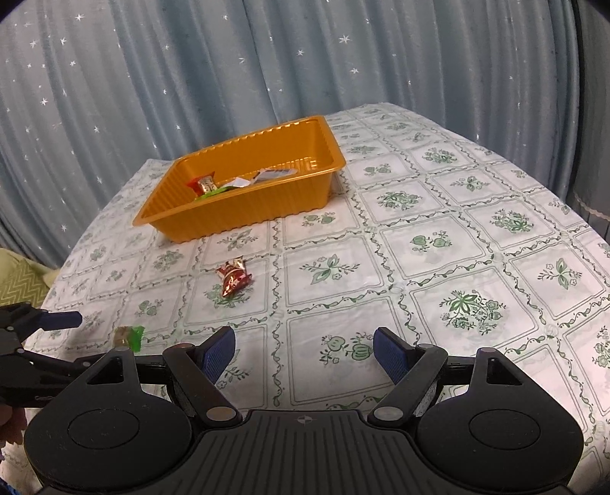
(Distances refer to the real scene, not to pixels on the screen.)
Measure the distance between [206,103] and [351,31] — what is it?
19.33 inches

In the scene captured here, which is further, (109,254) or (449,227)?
(109,254)

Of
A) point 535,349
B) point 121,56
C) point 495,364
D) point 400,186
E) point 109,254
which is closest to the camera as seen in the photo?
point 495,364

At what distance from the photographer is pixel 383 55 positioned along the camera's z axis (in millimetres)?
657

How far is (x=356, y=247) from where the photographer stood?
0.279 meters

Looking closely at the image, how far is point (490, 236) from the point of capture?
238 mm

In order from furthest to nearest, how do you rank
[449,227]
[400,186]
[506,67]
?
1. [506,67]
2. [400,186]
3. [449,227]

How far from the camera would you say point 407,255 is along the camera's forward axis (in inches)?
9.91

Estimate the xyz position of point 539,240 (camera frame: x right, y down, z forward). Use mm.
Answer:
(235, -23, 213)

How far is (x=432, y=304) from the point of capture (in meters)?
0.204

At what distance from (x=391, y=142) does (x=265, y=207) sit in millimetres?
272

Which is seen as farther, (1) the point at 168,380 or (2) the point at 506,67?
(2) the point at 506,67

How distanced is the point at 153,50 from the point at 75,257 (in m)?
0.630

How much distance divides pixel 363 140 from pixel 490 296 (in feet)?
1.308

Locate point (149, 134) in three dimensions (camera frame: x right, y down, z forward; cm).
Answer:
(-49.0, -40.8, 73.9)

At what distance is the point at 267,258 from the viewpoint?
29.9 centimetres

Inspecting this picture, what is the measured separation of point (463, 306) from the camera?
0.194 meters

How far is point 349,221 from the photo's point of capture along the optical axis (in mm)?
314

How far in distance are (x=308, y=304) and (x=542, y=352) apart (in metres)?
0.193

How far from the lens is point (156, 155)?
2.578ft

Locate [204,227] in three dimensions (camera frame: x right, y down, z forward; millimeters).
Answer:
(-128, -47, 351)

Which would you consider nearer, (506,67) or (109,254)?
(109,254)

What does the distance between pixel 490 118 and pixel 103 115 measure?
4.501 feet
